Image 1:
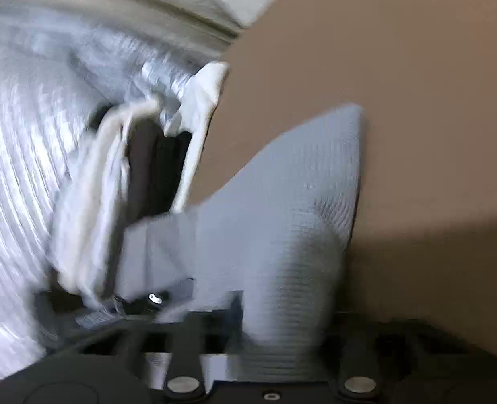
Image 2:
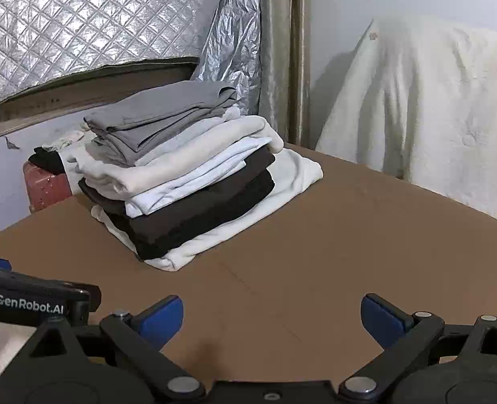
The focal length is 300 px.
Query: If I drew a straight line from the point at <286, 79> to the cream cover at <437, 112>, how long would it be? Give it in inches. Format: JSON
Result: {"answer_in": 31.2}
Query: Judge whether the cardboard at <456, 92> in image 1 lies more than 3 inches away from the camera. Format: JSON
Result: {"answer": true}
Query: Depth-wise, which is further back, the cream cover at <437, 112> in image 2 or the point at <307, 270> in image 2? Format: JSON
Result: {"answer": "cream cover at <437, 112> in image 2"}
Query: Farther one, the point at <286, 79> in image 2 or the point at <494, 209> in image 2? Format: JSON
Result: {"answer": "point at <286, 79> in image 2"}
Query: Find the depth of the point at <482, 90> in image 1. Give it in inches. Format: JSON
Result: {"answer_in": 3.9}
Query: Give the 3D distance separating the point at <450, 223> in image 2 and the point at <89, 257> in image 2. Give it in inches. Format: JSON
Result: {"answer_in": 32.7}
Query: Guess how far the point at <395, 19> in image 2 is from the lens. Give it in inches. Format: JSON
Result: {"answer_in": 36.3}
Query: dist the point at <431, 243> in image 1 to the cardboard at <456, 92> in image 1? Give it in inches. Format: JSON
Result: {"answer_in": 3.1}
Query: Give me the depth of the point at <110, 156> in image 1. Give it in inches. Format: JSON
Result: {"answer_in": 21.1}
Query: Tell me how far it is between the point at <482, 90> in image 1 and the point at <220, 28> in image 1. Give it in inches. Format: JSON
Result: {"answer_in": 54.0}
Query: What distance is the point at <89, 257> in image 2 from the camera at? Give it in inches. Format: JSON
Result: {"answer_in": 20.5}
